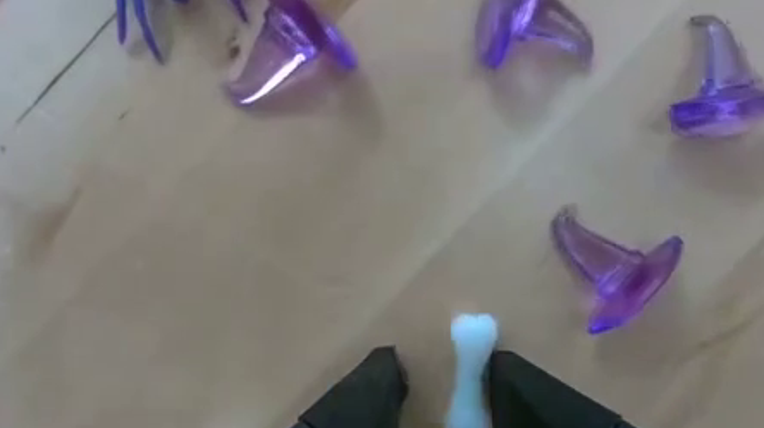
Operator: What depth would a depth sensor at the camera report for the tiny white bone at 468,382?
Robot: Maybe 110 millimetres.
